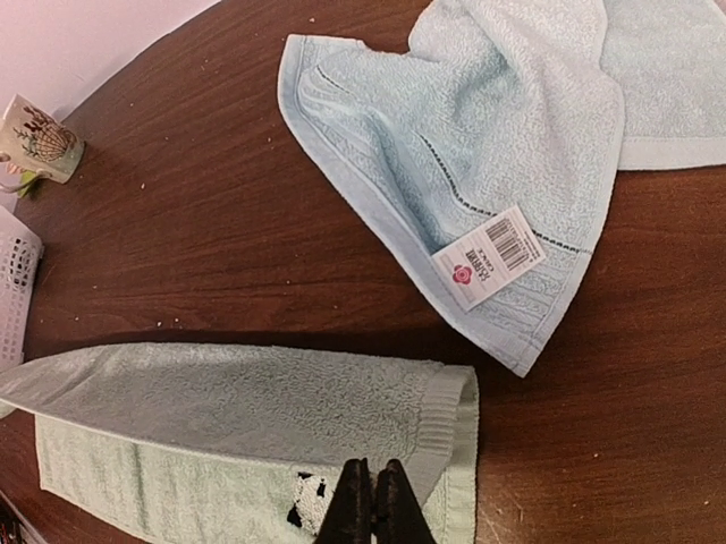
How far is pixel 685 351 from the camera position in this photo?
13.1 centimetres

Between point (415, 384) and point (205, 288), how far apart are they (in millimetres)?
166

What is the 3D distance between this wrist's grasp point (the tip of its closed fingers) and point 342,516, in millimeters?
28

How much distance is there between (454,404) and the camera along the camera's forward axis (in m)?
0.145

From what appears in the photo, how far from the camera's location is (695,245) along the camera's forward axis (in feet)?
0.457

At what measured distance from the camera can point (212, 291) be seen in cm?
24.6

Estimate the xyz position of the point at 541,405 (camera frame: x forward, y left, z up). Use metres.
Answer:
(0.153, -0.077, -0.061)

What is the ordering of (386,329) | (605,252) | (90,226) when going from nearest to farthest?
1. (605,252)
2. (386,329)
3. (90,226)

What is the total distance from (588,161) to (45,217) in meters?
0.674

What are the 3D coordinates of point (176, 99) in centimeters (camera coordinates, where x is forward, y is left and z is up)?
(35.2, 20.8, 18.4)

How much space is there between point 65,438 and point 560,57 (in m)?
0.504

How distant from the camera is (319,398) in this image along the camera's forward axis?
0.559ft

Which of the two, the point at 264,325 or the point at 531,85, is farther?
the point at 264,325

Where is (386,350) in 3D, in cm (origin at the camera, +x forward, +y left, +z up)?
(18.9, -0.9, -4.0)

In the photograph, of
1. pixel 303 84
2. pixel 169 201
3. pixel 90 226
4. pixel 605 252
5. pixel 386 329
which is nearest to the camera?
pixel 605 252

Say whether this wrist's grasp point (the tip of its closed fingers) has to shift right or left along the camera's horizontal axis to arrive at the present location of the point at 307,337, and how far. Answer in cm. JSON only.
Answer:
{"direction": "left", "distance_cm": 3.5}

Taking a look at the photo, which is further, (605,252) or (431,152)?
(431,152)

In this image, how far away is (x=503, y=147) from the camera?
0.153 metres

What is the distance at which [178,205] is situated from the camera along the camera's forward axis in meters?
0.290

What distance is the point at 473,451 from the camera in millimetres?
155

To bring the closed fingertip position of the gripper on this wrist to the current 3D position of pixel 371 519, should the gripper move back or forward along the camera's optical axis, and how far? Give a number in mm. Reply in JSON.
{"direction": "back", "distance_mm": 24}

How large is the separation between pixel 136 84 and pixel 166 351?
41.1 centimetres

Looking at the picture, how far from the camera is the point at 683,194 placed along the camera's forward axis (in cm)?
14.7

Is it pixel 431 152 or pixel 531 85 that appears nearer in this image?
pixel 531 85

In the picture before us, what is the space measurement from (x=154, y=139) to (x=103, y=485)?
1.111ft

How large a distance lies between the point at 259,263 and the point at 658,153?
240 millimetres

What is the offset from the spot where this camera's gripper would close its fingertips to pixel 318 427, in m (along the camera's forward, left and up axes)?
(0.066, 0.024, -0.015)
